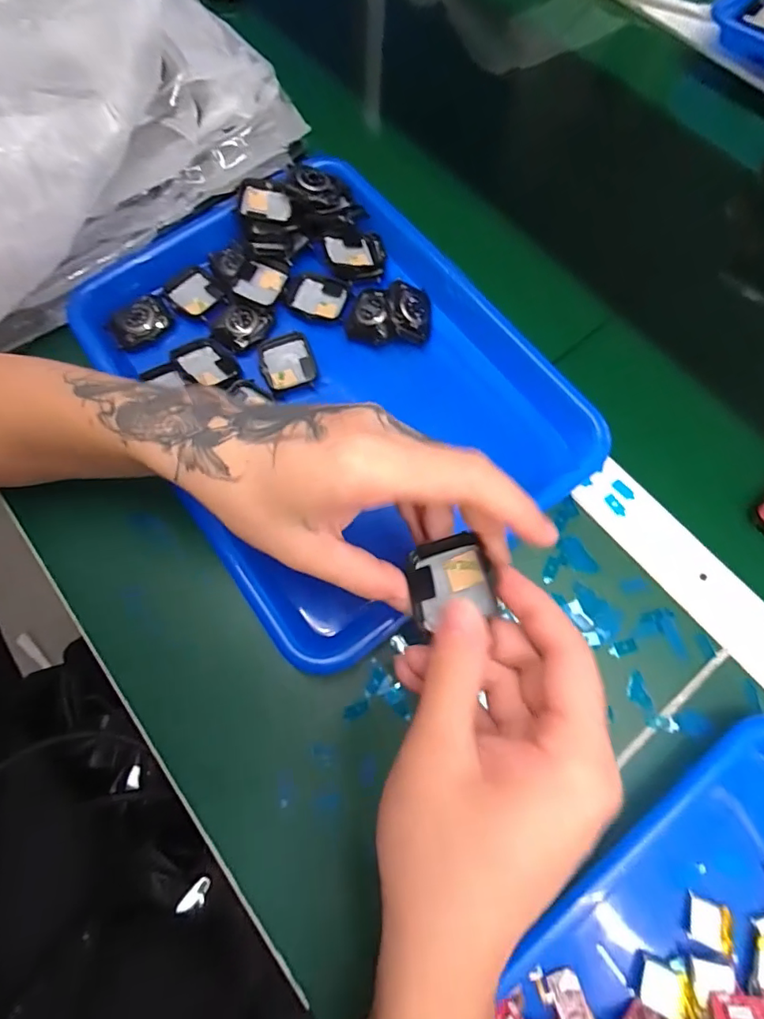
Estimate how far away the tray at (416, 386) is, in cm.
36.6
